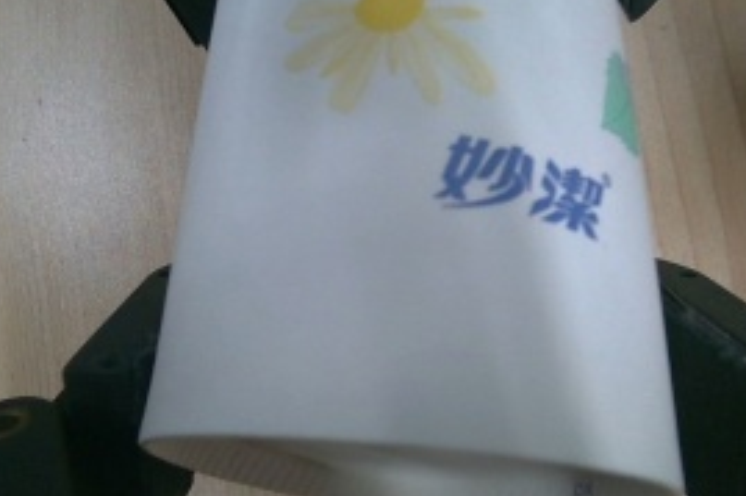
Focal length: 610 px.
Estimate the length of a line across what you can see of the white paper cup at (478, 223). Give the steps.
Physical size ≈ 5.0 cm
Opposite edges: (181, 223), (647, 223)
Size in pixels = 647 - 181 = 466 px
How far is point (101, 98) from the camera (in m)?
0.170
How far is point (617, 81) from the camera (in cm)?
6.5
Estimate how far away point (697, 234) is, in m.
0.163
